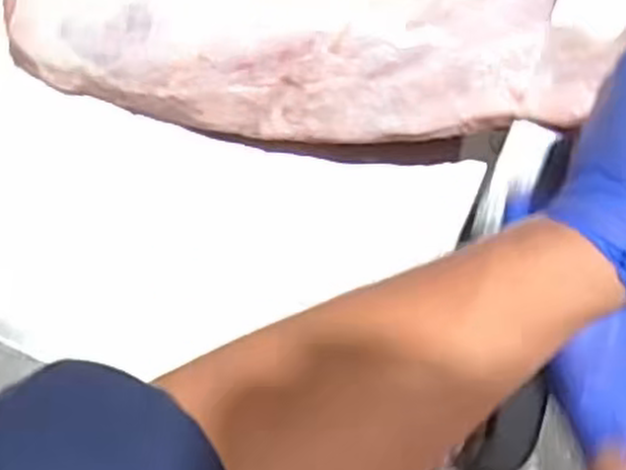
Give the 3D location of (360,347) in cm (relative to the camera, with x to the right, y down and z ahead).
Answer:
(1.5, 3.5, 24.5)

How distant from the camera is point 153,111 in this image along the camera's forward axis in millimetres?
440

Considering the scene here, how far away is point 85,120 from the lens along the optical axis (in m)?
0.466

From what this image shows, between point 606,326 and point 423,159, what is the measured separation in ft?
0.477

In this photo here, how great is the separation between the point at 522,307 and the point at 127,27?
26.5 cm

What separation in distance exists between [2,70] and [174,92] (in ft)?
0.365

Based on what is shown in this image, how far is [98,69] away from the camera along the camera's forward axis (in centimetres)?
42.7

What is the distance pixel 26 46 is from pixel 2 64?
0.098 feet

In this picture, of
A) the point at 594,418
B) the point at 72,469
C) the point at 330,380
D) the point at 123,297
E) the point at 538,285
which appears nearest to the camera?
the point at 72,469

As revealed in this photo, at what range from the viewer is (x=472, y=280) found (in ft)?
0.856

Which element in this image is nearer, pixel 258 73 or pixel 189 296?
pixel 258 73

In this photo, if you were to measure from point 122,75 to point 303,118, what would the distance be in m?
0.099

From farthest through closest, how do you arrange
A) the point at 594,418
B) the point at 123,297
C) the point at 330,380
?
the point at 123,297 > the point at 594,418 > the point at 330,380

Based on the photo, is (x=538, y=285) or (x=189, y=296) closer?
(x=538, y=285)

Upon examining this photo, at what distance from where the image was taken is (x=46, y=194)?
0.463 m

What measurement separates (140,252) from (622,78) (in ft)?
0.967

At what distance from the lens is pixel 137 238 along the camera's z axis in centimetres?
47.3

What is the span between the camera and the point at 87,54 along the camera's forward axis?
425 millimetres

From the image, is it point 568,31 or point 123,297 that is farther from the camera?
point 123,297

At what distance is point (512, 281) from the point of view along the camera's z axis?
25.8 centimetres

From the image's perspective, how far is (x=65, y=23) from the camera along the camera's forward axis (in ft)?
1.397

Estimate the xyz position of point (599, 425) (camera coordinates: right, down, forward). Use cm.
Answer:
(13.0, 8.6, 34.6)

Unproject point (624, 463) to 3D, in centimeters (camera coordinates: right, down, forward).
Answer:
(13.9, 10.2, 33.9)
